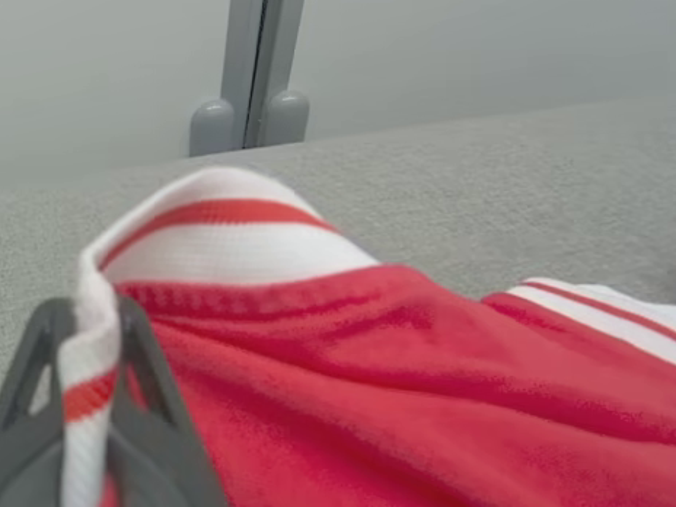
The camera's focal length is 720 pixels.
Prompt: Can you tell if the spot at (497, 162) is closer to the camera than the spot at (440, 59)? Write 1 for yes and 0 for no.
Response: 1

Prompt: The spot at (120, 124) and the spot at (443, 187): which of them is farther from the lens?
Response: spot at (120, 124)

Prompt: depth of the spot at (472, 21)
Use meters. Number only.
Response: 0.703

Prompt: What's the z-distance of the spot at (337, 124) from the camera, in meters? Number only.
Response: 0.707

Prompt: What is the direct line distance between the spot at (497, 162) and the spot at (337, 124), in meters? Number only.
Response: 0.355

